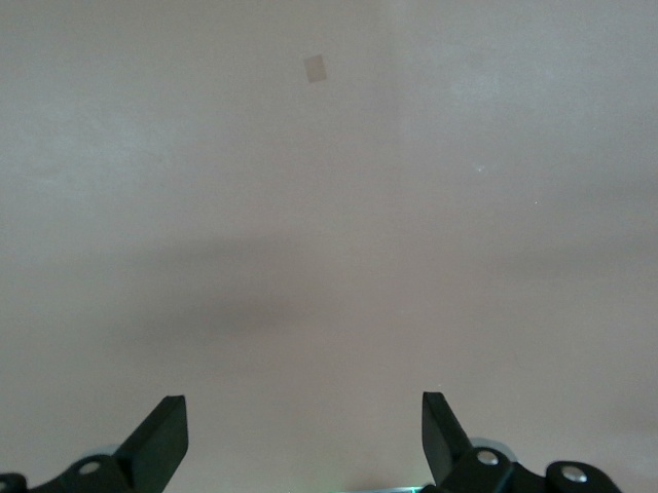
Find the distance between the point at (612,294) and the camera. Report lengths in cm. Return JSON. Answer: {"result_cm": 54.2}
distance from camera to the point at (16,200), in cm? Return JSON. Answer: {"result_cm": 52.8}
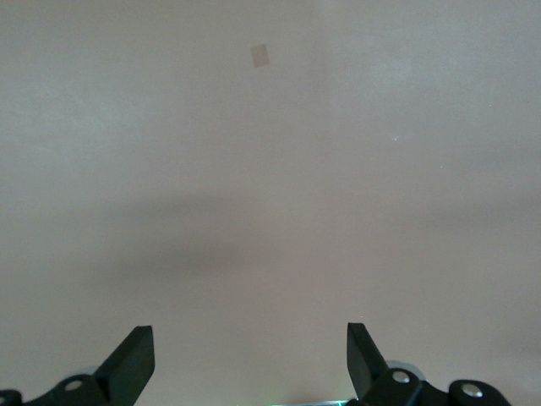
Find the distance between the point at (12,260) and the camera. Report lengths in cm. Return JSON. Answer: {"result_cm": 57.2}
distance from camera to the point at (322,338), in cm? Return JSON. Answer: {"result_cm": 60.0}
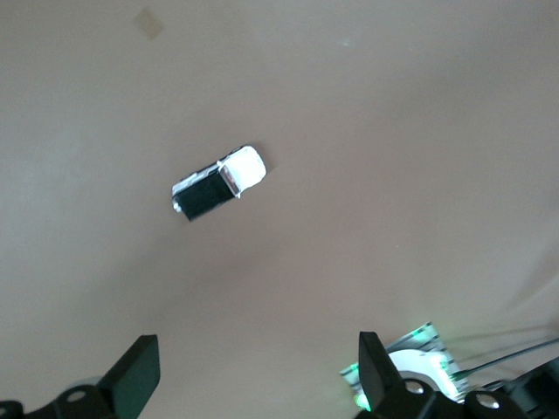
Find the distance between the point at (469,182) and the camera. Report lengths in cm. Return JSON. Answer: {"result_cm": 51.7}
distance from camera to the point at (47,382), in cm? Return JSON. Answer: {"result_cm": 56.4}
